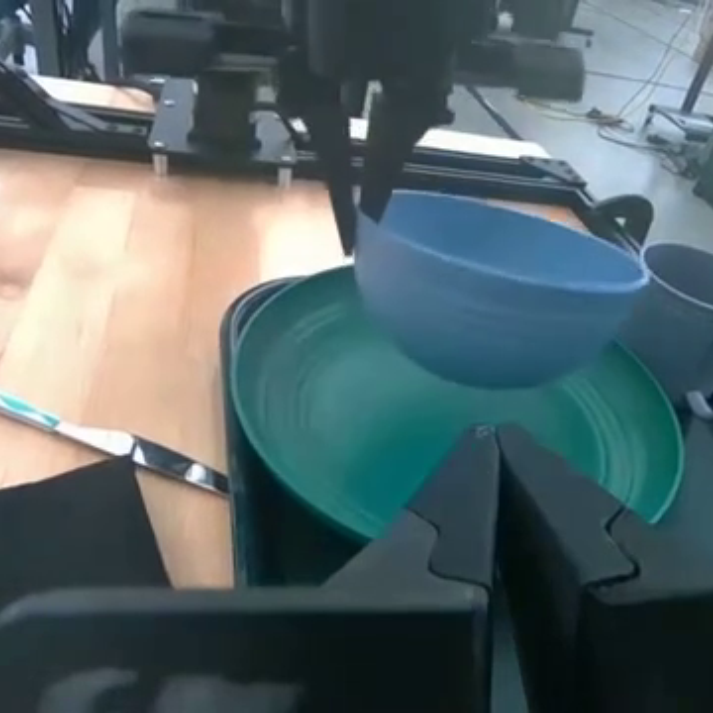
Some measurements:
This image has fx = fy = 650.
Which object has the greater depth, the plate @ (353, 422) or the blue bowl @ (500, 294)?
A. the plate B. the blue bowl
A
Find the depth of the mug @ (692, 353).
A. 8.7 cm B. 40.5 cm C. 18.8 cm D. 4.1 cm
B
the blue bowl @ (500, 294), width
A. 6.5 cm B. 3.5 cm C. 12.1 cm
C
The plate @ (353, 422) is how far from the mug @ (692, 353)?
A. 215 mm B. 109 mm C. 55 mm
A
